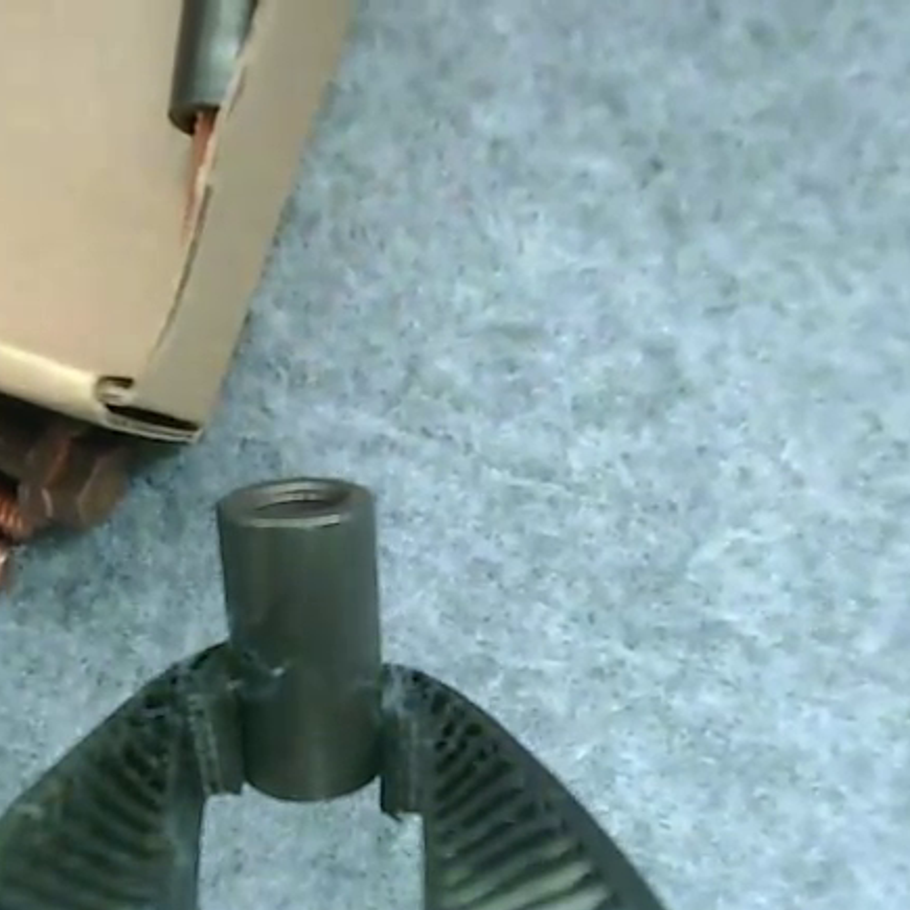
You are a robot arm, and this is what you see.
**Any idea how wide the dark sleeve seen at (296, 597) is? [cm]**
Somewhere near 1.6cm.

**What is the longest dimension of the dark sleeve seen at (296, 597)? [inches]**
It's about 1.4in long.

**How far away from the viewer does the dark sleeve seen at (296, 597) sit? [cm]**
The camera is 9.7cm from the dark sleeve seen at (296, 597).

